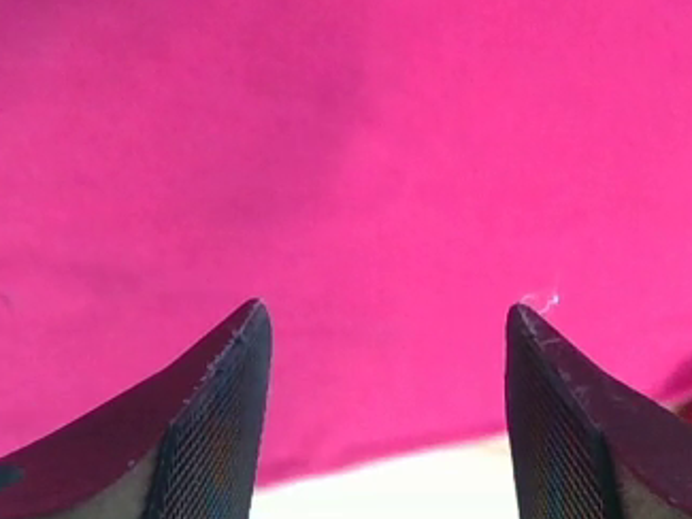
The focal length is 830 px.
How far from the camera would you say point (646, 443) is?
3.36 inches

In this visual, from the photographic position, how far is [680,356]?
0.38 meters

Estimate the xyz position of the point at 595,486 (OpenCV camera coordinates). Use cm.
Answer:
(2.5, 2.3, 8.3)

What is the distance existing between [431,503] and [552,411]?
0.26 metres

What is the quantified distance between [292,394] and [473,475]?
0.371 feet

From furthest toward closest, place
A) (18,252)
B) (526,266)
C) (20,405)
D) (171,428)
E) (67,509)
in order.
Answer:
(526,266)
(20,405)
(18,252)
(171,428)
(67,509)

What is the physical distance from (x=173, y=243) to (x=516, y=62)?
113 millimetres

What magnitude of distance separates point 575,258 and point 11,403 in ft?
0.64

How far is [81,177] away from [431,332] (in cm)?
13.6

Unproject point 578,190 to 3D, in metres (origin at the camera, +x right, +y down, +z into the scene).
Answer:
(0.082, -0.024, 0.287)

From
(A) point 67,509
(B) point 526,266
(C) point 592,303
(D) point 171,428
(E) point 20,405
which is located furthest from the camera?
(C) point 592,303

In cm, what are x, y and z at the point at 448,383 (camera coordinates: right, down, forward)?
(3.9, 4.6, 31.3)

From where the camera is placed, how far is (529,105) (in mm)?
256

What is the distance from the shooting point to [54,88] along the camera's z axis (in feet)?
0.63

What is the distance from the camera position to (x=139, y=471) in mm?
77

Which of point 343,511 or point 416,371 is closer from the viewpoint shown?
point 416,371

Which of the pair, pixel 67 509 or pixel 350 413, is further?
pixel 350 413

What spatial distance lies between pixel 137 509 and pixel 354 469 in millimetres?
251

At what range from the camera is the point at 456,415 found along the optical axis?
0.33m

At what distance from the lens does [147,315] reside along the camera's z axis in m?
0.24

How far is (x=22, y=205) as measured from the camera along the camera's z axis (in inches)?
8.06

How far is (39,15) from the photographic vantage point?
0.599ft

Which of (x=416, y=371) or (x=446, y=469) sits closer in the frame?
(x=416, y=371)
